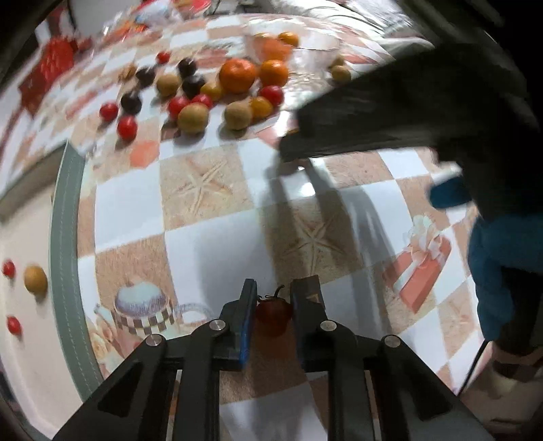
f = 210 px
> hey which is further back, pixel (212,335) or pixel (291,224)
pixel (291,224)
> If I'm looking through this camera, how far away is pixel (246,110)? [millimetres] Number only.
147
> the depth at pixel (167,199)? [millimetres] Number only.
137
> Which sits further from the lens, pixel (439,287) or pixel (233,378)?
pixel (439,287)
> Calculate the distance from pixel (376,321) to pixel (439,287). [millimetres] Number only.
82
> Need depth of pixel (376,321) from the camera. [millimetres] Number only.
131
